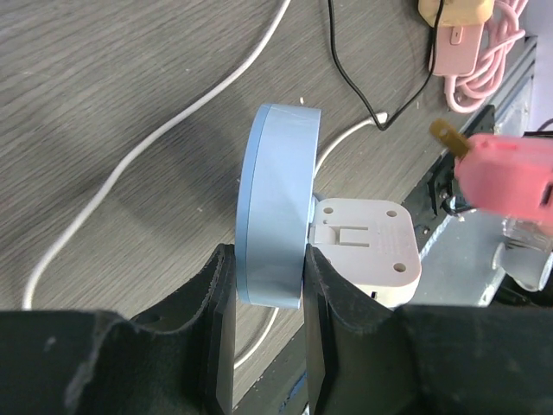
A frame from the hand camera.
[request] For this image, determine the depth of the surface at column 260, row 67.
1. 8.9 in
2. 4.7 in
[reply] 1
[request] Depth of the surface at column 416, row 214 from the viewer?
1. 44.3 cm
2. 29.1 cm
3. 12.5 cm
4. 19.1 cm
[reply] 1
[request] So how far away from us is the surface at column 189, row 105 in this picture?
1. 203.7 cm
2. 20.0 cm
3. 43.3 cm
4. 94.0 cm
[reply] 2
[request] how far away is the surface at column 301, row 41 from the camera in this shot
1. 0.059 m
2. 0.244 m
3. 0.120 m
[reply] 2
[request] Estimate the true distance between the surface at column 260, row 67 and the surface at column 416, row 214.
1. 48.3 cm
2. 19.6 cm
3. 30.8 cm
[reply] 3
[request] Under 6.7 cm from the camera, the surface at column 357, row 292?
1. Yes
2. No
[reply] 2
